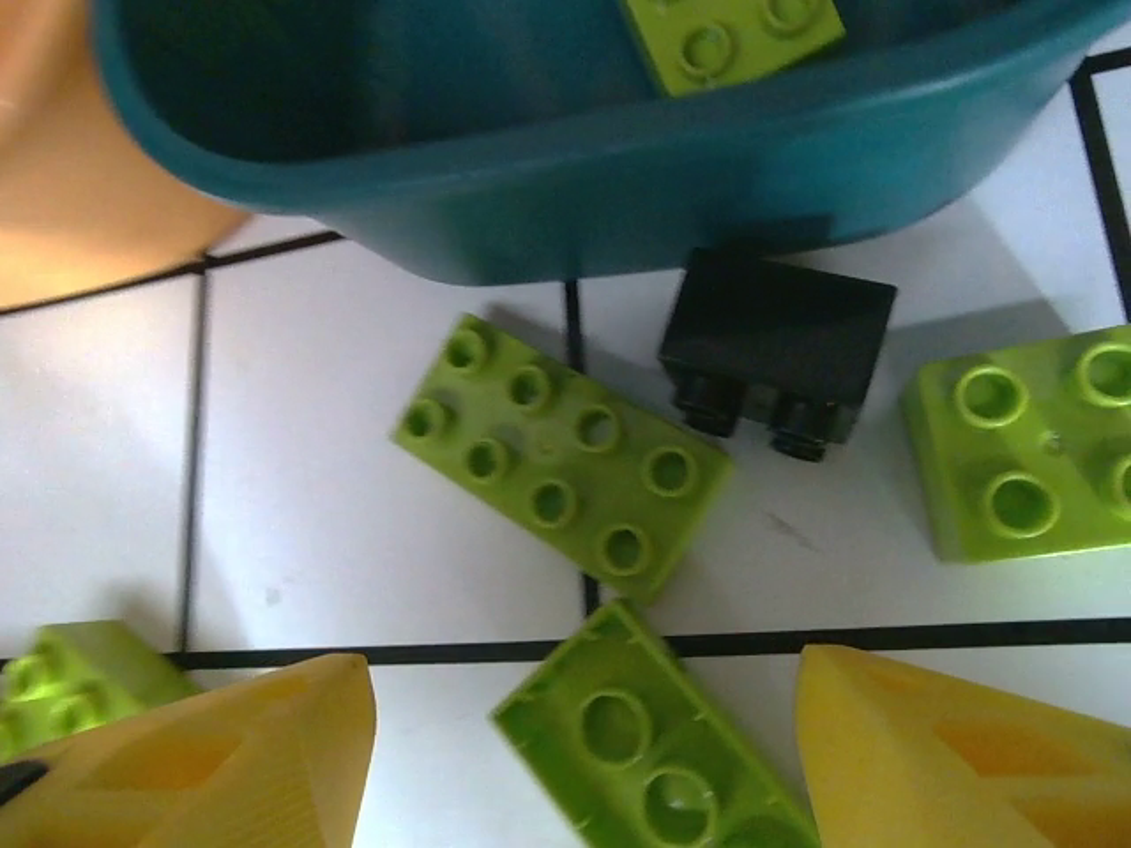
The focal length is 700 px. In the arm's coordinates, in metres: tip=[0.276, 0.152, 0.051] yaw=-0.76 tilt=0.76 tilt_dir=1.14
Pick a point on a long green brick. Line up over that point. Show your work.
Long green brick: at (603, 477)
Where the gripper would land: (635, 668)
Error right in the picture: about -0.003 m
Error up in the picture: about 0.034 m
Picture right, in the arm's axes = (cos(yaw), sin(yaw)) = (cos(-0.76), sin(-0.76)) = (0.725, -0.689)
Picture up, in the arm's axes = (-sin(yaw), cos(yaw)) = (0.689, 0.725)
Move = error right * picture right + error up * picture up = -0.003 * (0.725, -0.689) + 0.034 * (0.689, 0.725) = (0.021, 0.027) m
New position = tip + move = (0.276, 0.152) + (0.021, 0.027) = (0.297, 0.179) m
Length of the move = sqrt(0.021^2 + 0.027^2) = 0.034 m
Lined up already (within 0.02 m)? 0.034 >= 0.02, so no
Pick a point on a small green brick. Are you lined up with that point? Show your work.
Small green brick: at (1018, 431)
Where the gripper would land: (635, 668)
Error right in the picture: about 0.062 m
Error up in the picture: about 0.034 m
Picture right, in the arm's axes = (cos(yaw), sin(yaw)) = (cos(-0.76), sin(-0.76)) = (0.725, -0.689)
Picture up, in the arm's axes = (-sin(yaw), cos(yaw)) = (0.689, 0.725)
Move = error right * picture right + error up * picture up = 0.062 * (0.725, -0.689) + 0.034 * (0.689, 0.725) = (0.068, -0.018) m
New position = tip + move = (0.276, 0.152) + (0.068, -0.018) = (0.344, 0.134) m
Length of the move = sqrt(0.068^2 + (-0.018)^2) = 0.070 m
Lined up (within 0.02 m)? 0.070 >= 0.02, so no
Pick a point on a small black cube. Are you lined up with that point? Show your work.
Small black cube: at (771, 343)
Where the gripper would land: (635, 668)
Error right in the picture: about 0.028 m
Error up in the picture: about 0.049 m
Picture right, in the arm's axes = (cos(yaw), sin(yaw)) = (cos(-0.76), sin(-0.76)) = (0.725, -0.689)
Picture up, in the arm's axes = (-sin(yaw), cos(yaw)) = (0.689, 0.725)
Move = error right * picture right + error up * picture up = 0.028 * (0.725, -0.689) + 0.049 * (0.689, 0.725) = (0.054, 0.016) m
New position = tip + move = (0.276, 0.152) + (0.054, 0.016) = (0.330, 0.168) m
Length of the move = sqrt(0.054^2 + 0.016^2) = 0.056 m
Lined up (within 0.02 m)? 0.056 >= 0.02, so no
